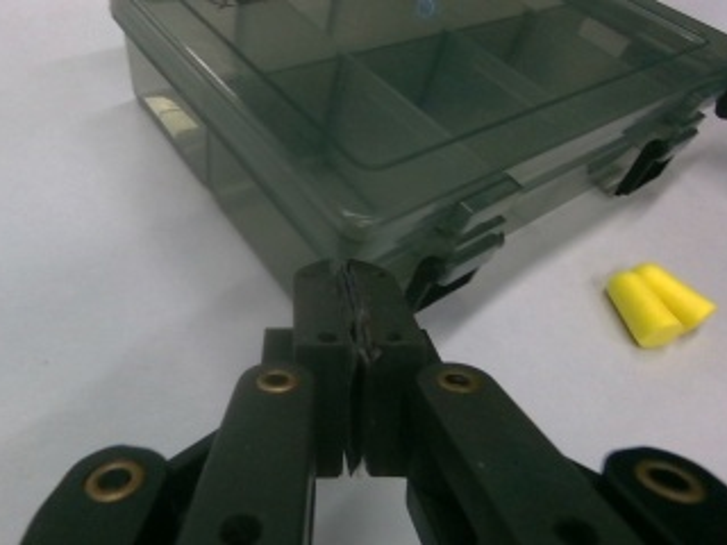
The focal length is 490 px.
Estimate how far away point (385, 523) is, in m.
0.110
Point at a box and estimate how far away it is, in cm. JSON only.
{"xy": [385, 126], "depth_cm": 12.8}
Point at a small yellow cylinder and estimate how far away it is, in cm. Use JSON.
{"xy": [653, 323], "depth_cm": 14.4}
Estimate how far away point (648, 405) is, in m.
0.138
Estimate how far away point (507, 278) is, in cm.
16.0
